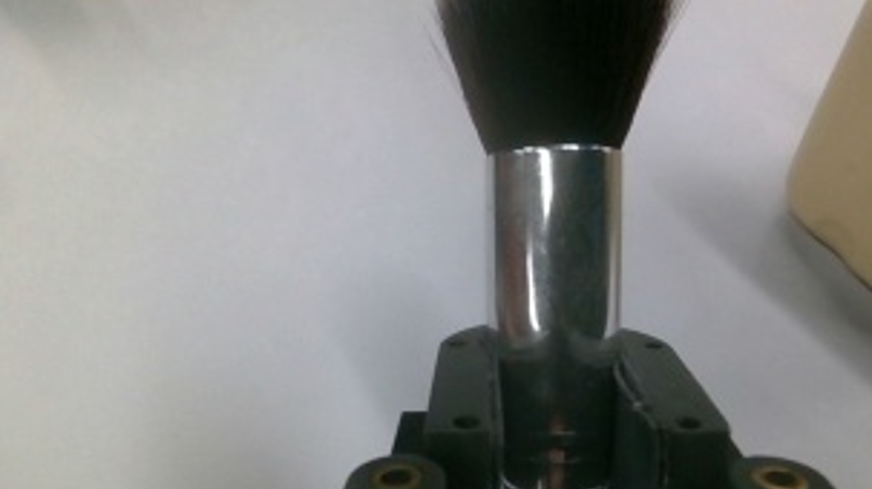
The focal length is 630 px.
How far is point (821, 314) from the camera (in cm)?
19.7
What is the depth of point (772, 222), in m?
0.217
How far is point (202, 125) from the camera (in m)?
0.260
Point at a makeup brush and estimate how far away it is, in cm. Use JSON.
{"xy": [551, 53], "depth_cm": 6.9}
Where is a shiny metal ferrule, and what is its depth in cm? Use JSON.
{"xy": [556, 182], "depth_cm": 7.3}
